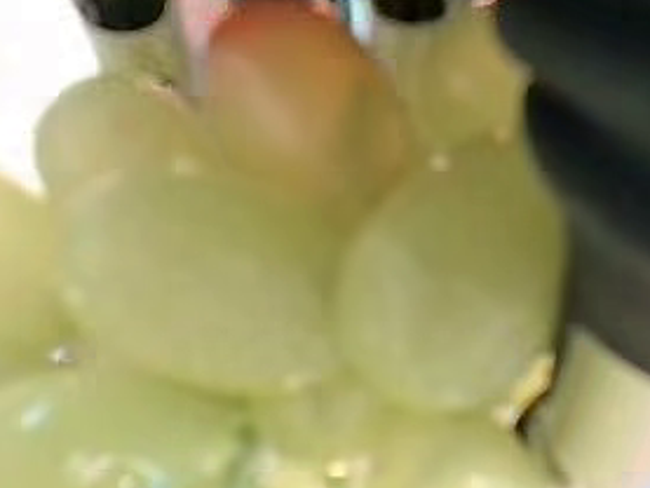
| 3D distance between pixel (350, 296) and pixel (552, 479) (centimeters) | 3.1 |
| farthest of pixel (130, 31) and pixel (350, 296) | pixel (130, 31) |
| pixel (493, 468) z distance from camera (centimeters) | 8.0 |
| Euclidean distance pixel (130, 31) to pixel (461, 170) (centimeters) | 6.0 |
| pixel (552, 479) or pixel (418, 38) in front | pixel (552, 479) |
